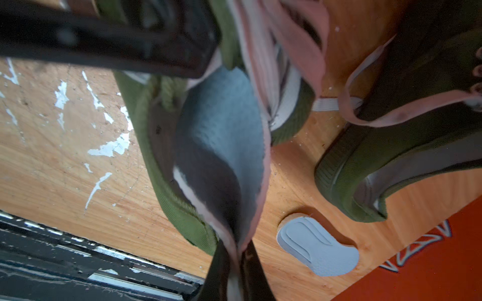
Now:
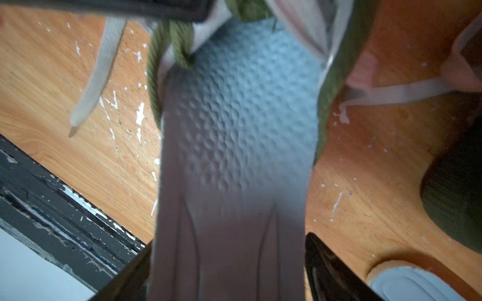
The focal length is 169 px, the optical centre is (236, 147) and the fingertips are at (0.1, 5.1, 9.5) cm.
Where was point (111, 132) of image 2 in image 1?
[10, 114]
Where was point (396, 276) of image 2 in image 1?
[294, 222]
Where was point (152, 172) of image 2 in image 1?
[84, 164]
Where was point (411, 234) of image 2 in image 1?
[305, 196]
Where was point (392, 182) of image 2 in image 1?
[300, 165]
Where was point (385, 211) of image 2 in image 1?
[294, 184]
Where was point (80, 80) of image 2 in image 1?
out of view
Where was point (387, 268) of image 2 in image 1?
[290, 219]
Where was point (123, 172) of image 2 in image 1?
[37, 164]
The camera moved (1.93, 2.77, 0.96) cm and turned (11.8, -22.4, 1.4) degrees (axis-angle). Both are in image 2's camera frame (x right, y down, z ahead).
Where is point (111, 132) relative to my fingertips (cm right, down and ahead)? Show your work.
Same point in image 1: (10, 114)
Lens distortion: small
With the camera's turn undone = (10, 114) rotated by (-11.8, 22.4, -1.4) degrees = (136, 157)
Disparity in x = 136 − 111 = 25 px
Pixels from centre = 136 − 236 = -100 px
Depth = (focal length × move right − pixels from centre × move ahead) / disparity = (169 × 1.93 − (-100) × 0.96) / 25 = (326.17 − (-96)) / 25 = 422.17 / 25 = 16.9 cm
Right of the camera = (x − centre x) × depth / focal length = (111 − 236) × 16.9 / 169 = -12.5 cm
Down from the camera = (y − centre y) × depth / focal length = (132 − 147) × 16.9 / 169 = -1.5 cm
Offset = (right, down, depth) − fingertips = (-12.5, -1.5, 16.9) − (0.1, 5.1, 9.5) = (-12.6, -6.6, 7.4) cm
Between the fingers? no
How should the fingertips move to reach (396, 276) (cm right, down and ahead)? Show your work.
Same point in image 1: (294, 222)
Lens distortion: small
With the camera's turn undone = (294, 222) rotated by (-11.8, 22.4, -1.4) degrees = (407, 297)
Disparity in y = 297 − 276 = 21 px
Pixels from centre = 297 − 147 = 150 px
Depth = (focal length × move down − pixels from centre × move ahead) / disparity = (169 × 2.77 − 150 × 0.96) / 21 = (468.13 − 144) / 21 = 324.13 / 21 = 15.4 cm
Right of the camera ≈ 14.6 cm
Down from the camera ≈ 11.0 cm
Offset = (right, down, depth) − fingertips = (14.6, 11.0, 15.4) − (0.1, 5.1, 9.5) = (14.5, 5.9, 5.9) cm
Between the fingers? no
